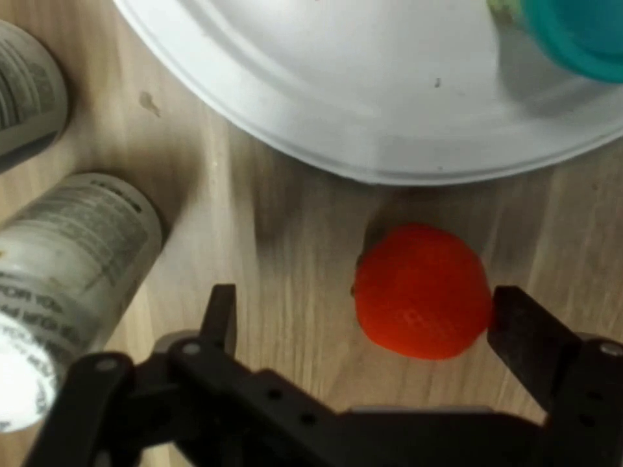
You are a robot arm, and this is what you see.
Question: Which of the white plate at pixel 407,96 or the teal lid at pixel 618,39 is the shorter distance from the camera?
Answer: teal lid

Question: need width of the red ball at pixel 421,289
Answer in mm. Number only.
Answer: 42

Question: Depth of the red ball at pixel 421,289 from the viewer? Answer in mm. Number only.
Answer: 146

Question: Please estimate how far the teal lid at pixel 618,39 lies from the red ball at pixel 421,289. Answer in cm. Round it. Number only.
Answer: 8

